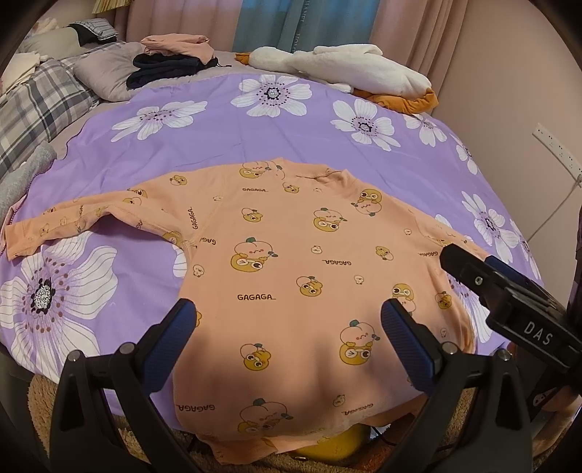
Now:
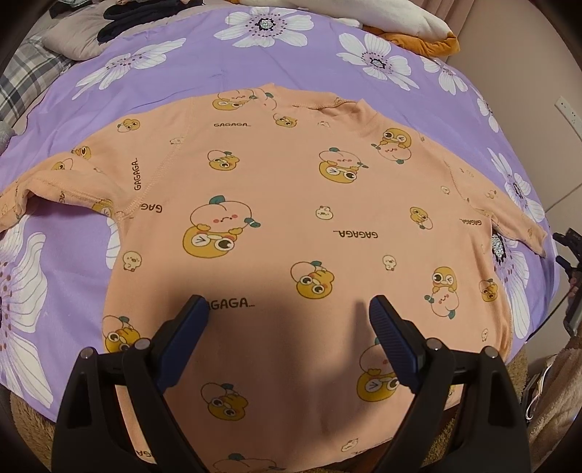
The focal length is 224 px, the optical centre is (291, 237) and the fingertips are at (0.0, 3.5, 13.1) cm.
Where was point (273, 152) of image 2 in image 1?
[284, 211]
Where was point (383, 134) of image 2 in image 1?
[360, 195]
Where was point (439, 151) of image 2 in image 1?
[403, 204]
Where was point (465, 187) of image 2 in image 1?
[424, 228]
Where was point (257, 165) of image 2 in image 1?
[274, 219]
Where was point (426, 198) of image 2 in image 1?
[390, 239]
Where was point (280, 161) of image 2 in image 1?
[289, 217]
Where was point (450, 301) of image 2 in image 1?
[407, 305]
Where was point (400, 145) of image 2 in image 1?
[373, 201]
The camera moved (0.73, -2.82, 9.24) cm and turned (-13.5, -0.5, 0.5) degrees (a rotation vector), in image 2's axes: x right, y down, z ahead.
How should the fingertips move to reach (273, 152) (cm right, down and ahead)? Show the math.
Match in image 1: (284, 211)
Lens distortion: small
With the camera's turn undone = (284, 211) rotated by (13.5, 0.5, -0.5) degrees = (285, 155)
Disparity in x = 285 - 273 = 12 px
Pixels from centre = 285 - 291 = -6 px
Depth = (focal length × move right - pixels from centre × move ahead) / disparity = (224 × 0.73 - (-6) × 9.24) / 12 = (163.52 - (-55.44)) / 12 = 218.96 / 12 = 18.2 cm
Right of the camera ≈ -1.6 cm
Down from the camera ≈ -7.3 cm
From the fingertips = (right, down, depth) - fingertips = (-1.6, -7.3, 18.2) - (0.0, 3.5, 13.1) = (-1.6, -10.8, 5.1) cm
Between the fingers? no
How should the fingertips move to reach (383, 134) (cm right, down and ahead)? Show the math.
Match in image 1: (360, 195)
Lens distortion: too large to triangulate
Depth ≈ 20.7 cm
Right of the camera ≈ 9.8 cm
Down from the camera ≈ -11.0 cm
From the fingertips = (right, down, depth) - fingertips = (9.8, -11.0, 20.7) - (0.0, 3.5, 13.1) = (9.8, -14.5, 7.6) cm
Between the fingers? no
